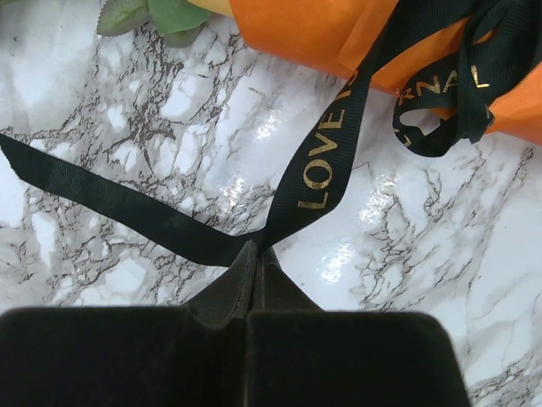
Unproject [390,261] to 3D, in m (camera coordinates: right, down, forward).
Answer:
(0.078, 0.036, 0.220)

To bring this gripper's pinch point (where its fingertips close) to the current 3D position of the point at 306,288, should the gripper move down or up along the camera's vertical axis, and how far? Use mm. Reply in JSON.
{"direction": "down", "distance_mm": 38}

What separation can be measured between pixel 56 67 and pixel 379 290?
25.2 cm

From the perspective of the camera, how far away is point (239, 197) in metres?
0.216

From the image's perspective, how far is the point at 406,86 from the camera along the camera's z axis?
15.6 cm

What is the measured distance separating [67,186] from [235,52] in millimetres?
143

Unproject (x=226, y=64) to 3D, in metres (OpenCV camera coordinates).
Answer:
(-0.027, -0.084, 0.194)

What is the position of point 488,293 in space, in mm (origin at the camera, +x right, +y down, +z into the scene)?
(146, 58, 222)

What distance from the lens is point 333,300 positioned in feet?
0.760

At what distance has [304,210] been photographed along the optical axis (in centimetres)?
12.4

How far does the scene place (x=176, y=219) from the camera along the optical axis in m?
0.223

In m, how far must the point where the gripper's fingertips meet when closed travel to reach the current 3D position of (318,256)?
0.084

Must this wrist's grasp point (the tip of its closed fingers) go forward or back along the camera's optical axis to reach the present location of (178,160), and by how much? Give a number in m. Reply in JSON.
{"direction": "forward", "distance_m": 0.063}

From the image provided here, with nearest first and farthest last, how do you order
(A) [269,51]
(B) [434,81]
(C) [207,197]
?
(B) [434,81] → (A) [269,51] → (C) [207,197]

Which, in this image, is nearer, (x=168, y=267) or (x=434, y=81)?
(x=434, y=81)

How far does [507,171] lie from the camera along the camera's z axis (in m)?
0.199

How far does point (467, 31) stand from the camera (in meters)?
0.129

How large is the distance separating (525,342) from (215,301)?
252mm

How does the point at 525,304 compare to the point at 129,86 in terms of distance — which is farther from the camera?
the point at 525,304

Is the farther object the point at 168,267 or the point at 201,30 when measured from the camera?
the point at 168,267

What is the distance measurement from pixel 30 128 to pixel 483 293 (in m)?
0.319

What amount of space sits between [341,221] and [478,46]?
11.8 centimetres

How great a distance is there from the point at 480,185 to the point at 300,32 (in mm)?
143

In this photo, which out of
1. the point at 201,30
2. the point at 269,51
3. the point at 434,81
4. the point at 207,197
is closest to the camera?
the point at 434,81

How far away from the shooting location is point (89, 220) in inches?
8.97

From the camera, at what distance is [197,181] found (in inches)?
8.46

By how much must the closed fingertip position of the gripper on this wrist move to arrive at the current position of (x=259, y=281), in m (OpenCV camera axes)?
(0.002, 0.003, -0.051)
